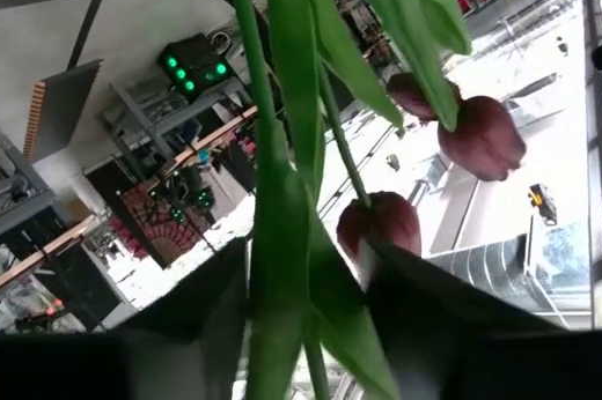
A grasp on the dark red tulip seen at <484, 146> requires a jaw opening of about 4cm.
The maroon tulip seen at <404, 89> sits 18cm from the camera.
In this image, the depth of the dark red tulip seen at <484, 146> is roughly 17cm.
